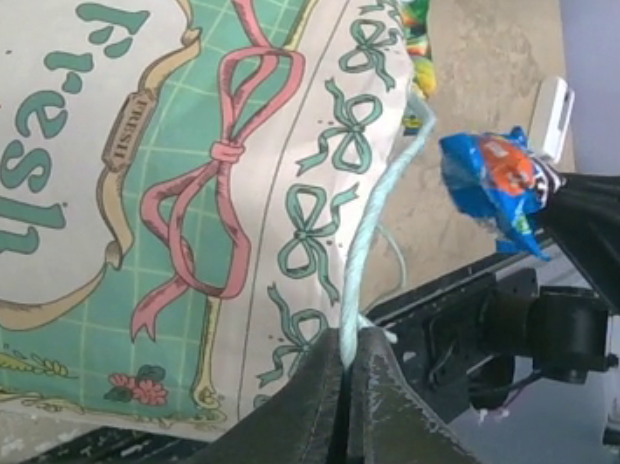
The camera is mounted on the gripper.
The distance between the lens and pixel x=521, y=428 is 76.0 cm.
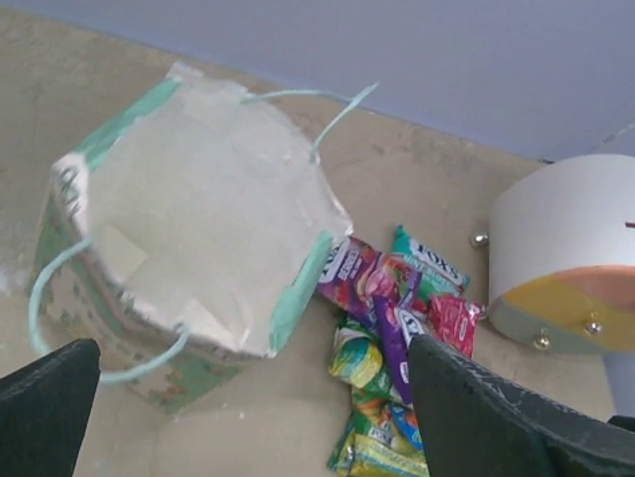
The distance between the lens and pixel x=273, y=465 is 54.9 cm.
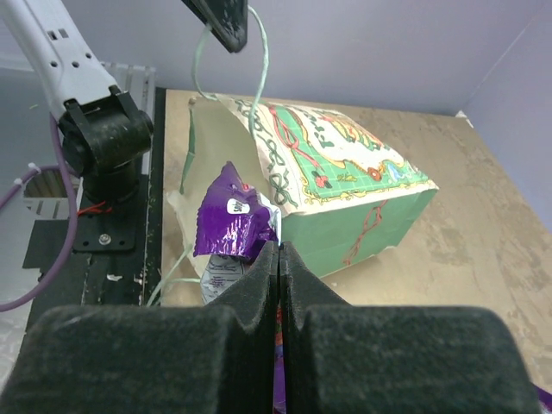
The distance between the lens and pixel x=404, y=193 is 36.8 cm.
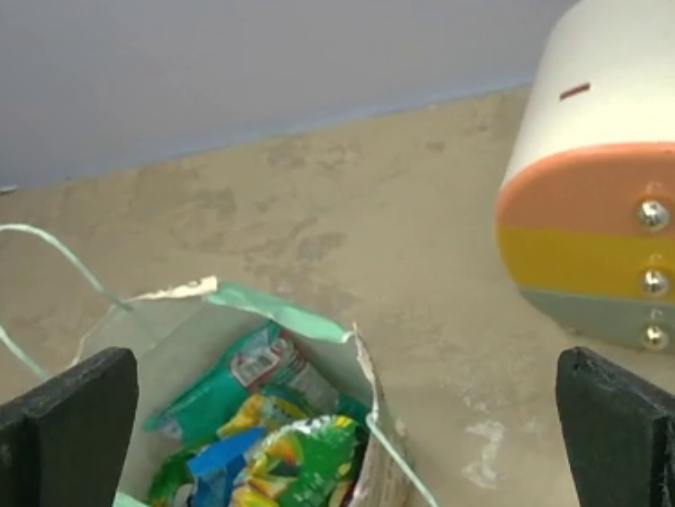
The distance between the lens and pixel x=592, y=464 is 12.6 cm.
